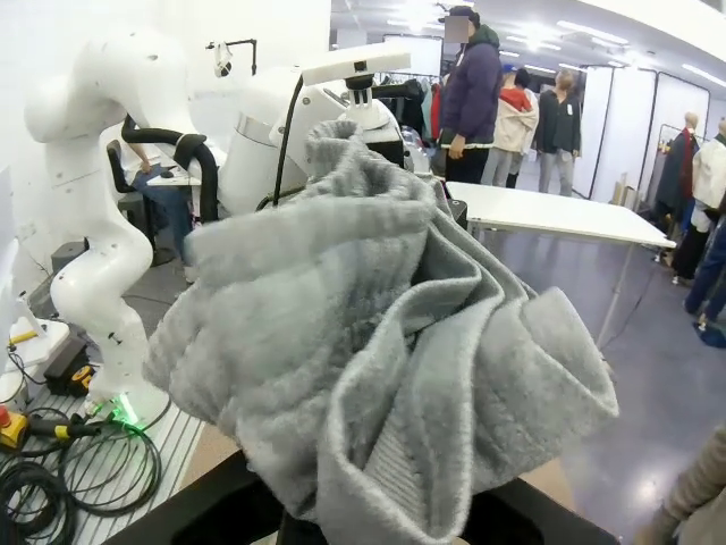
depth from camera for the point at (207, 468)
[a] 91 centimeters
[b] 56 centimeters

b

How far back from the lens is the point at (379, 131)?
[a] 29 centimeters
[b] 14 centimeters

a

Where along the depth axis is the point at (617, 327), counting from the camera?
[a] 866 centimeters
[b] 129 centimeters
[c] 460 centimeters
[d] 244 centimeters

d

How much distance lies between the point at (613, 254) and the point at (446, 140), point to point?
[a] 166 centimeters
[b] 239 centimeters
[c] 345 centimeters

b

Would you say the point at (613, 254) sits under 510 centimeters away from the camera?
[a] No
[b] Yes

b

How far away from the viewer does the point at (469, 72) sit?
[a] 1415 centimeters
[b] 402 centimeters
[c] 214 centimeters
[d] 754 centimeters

c

